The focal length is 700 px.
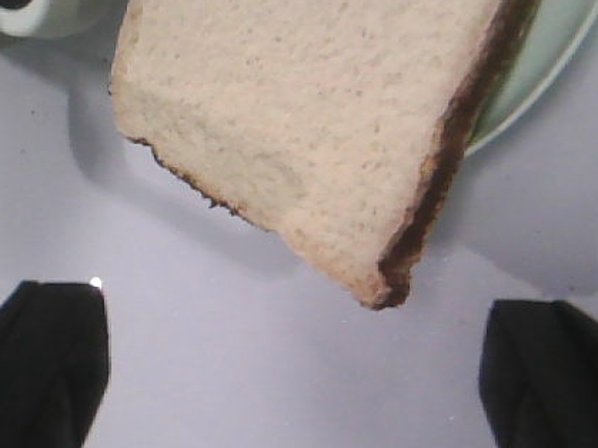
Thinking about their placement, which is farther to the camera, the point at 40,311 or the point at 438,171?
the point at 438,171

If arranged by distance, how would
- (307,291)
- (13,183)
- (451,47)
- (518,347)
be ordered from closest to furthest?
1. (518,347)
2. (451,47)
3. (307,291)
4. (13,183)

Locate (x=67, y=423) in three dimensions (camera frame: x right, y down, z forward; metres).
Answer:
(-0.029, 0.025, 0.090)

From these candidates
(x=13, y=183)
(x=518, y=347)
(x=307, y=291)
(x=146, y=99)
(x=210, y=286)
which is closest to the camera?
(x=518, y=347)

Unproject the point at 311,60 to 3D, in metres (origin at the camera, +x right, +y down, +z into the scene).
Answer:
(0.004, -0.049, 0.206)

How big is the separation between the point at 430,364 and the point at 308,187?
0.077 m

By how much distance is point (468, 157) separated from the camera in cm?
21.2

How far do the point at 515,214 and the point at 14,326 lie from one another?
0.496ft

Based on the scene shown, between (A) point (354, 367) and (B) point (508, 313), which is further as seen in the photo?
(A) point (354, 367)

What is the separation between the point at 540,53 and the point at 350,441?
0.156 metres

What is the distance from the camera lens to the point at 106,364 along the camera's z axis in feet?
0.352

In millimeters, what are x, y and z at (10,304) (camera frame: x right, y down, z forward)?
(-40, 11, 99)

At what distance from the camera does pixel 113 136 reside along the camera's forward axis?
0.331 m

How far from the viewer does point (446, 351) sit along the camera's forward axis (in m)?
0.230

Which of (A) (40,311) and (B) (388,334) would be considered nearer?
(A) (40,311)

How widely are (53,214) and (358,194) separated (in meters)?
0.234

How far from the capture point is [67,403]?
0.293 feet

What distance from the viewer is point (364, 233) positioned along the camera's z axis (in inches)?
7.43

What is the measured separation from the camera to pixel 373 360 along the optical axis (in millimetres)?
251

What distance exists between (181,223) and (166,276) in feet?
0.094

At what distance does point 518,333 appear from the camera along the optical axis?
3.86 inches

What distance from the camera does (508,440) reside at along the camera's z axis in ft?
0.323

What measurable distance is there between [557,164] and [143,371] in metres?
0.225
